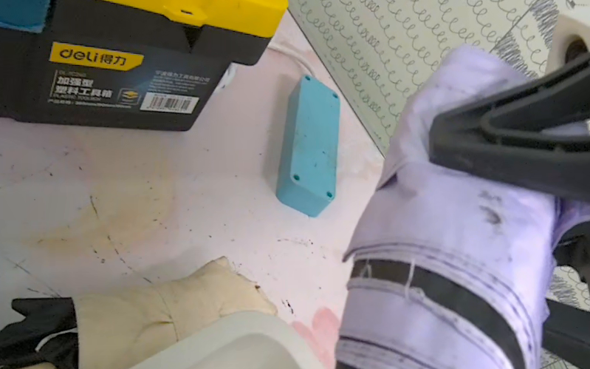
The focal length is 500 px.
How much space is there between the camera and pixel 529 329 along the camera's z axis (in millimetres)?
104

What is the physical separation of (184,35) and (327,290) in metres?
0.226

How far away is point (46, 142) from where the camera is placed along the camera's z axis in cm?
42.8

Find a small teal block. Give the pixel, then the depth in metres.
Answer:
(308, 145), 0.530 metres

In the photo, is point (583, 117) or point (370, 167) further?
point (370, 167)

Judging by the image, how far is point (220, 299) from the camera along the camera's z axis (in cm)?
34.8

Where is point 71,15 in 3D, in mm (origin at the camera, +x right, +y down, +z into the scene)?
(-120, -86, 346)

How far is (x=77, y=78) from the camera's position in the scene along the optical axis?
401 millimetres

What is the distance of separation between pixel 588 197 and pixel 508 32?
531 millimetres

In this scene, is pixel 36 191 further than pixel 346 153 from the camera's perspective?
No

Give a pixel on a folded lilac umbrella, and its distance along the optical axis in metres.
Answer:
(432,340), 0.099 metres

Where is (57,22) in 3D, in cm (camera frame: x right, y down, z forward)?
(-12.8, -8.2, 34.6)

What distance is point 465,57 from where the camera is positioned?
0.487 ft

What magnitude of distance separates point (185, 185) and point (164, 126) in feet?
0.163

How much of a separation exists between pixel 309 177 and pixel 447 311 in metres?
0.401

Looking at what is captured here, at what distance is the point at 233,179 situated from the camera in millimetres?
497

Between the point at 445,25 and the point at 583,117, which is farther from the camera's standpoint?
the point at 445,25

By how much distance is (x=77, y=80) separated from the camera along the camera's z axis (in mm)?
403

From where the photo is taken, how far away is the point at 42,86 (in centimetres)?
39.9
